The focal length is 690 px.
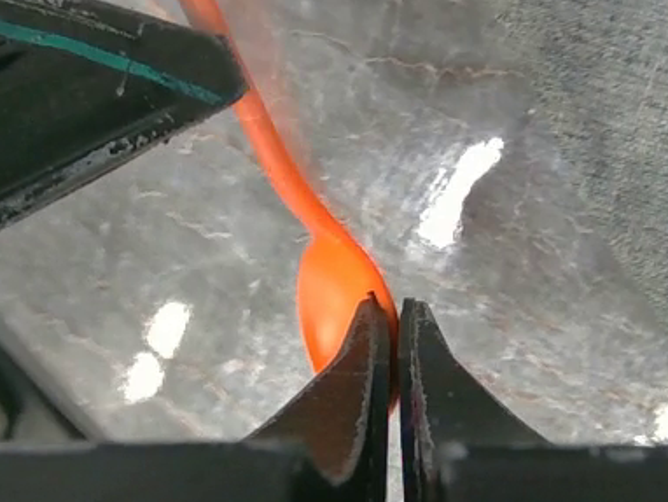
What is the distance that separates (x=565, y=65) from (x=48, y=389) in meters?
0.285

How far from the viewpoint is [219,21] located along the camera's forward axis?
8.82 inches

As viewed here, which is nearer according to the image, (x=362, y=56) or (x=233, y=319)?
(x=362, y=56)

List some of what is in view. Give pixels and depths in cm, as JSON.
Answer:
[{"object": "spoon", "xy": [333, 298], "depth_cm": 15.4}]

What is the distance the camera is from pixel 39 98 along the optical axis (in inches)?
4.59

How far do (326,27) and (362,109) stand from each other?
27 millimetres

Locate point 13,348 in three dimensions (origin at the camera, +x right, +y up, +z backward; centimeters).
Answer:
(-15.5, -4.7, -35.2)

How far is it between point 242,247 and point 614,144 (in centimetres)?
13.3

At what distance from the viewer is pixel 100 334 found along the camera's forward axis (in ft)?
1.005

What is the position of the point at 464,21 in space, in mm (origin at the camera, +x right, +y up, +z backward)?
(35, 62, -179)

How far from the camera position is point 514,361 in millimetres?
197

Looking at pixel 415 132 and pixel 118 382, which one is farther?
pixel 118 382

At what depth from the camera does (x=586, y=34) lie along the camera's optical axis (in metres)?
0.162

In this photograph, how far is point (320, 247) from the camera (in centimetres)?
15.5

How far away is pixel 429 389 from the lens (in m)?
0.095

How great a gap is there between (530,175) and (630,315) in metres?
0.045

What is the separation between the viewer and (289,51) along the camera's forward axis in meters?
0.214

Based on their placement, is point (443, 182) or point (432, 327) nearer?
point (432, 327)
